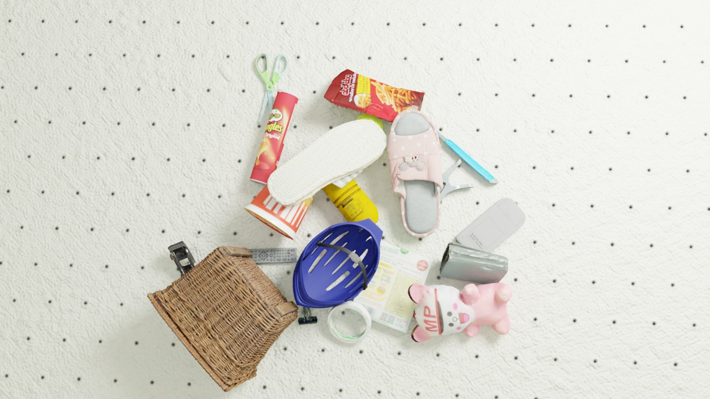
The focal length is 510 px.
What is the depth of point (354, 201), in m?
1.075
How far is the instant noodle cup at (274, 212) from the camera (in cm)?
109.9
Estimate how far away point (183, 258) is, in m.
1.107
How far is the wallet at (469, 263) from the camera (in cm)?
107.1
